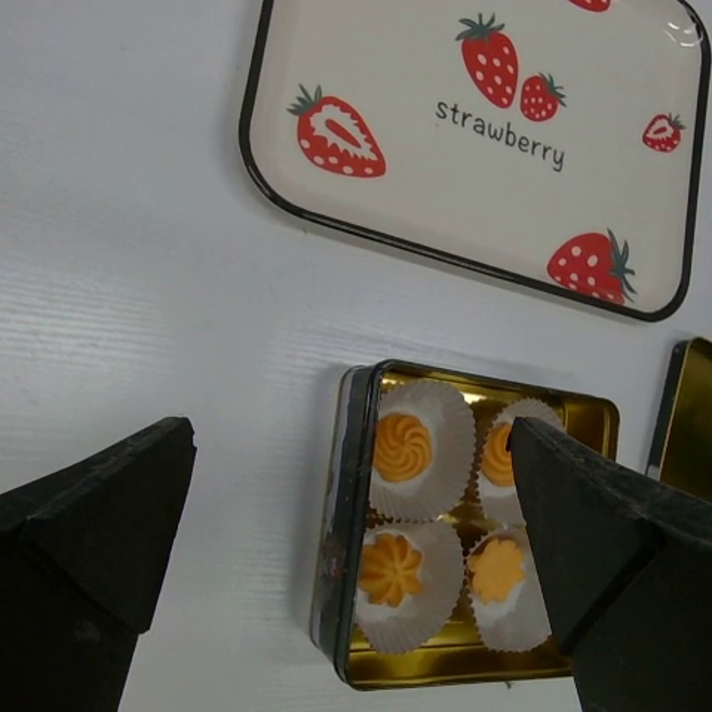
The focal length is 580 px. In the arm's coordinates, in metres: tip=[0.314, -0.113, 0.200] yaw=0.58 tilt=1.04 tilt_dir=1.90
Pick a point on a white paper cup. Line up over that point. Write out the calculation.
White paper cup: pixel (396, 631)
Where the gripper would land: (228, 424)
Gap right in the image ≈ 0.097 m
Gap up in the image ≈ -0.121 m
Image right, in the arm's axes = (cos(yaw), sin(yaw)) = (cos(0.58), sin(0.58)) = (0.836, 0.548)
Image up, in the arm's axes = (-sin(yaw), cos(yaw)) = (-0.548, 0.836)
Move = gap right × image right + gap up × image up = 0.097 × (0.836, 0.548) + (-0.121) × (-0.548, 0.836) = (0.147, -0.048) m
New position = tip + move = (0.314, -0.113) + (0.147, -0.048) = (0.461, -0.161) m
Length of the move = √(0.147² + (-0.048)²) = 0.155 m
Lined up before moving (within 0.02 m)? 0.155 ≥ 0.02, so no
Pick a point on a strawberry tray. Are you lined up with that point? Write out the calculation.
Strawberry tray: pixel (506, 140)
Where the gripper would land: (228, 424)
Gap right in the image ≈ 0.185 m
Gap up in the image ≈ 0.196 m
Image right, in the arm's axes = (cos(yaw), sin(yaw)) = (cos(0.58), sin(0.58)) = (0.836, 0.548)
Image up, in the arm's axes = (-sin(yaw), cos(yaw)) = (-0.548, 0.836)
Move = gap right × image right + gap up × image up = 0.185 × (0.836, 0.548) + 0.196 × (-0.548, 0.836) = (0.047, 0.265) m
New position = tip + move = (0.314, -0.113) + (0.047, 0.265) = (0.361, 0.152) m
Length of the move = √(0.047² + 0.265²) = 0.269 m
Lined up (within 0.02 m)? 0.269 ≥ 0.02, so no
